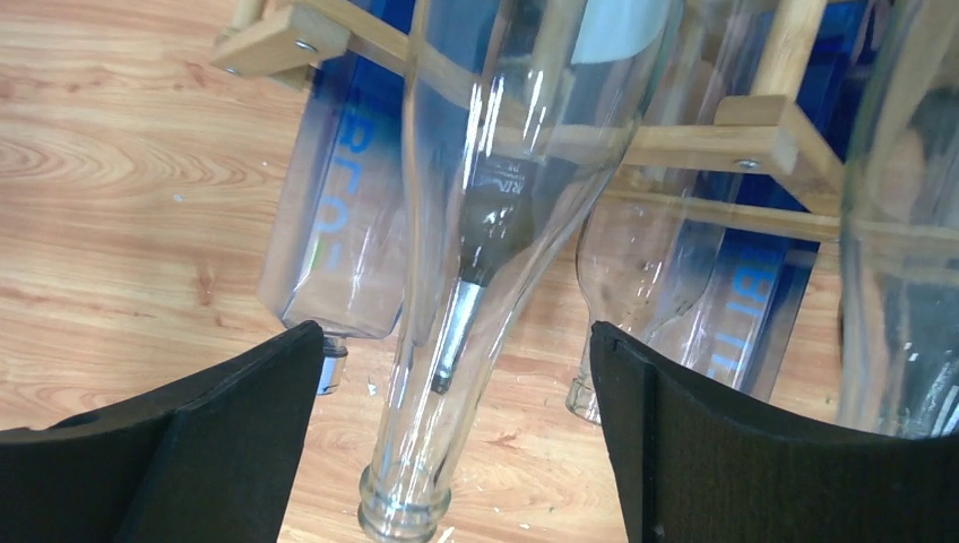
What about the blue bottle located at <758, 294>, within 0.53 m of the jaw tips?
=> Yes
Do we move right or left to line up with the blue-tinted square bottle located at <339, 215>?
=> Left
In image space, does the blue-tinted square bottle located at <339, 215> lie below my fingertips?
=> No
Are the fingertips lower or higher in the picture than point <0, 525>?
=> Higher
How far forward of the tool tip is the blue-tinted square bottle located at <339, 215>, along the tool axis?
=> 0.081 m
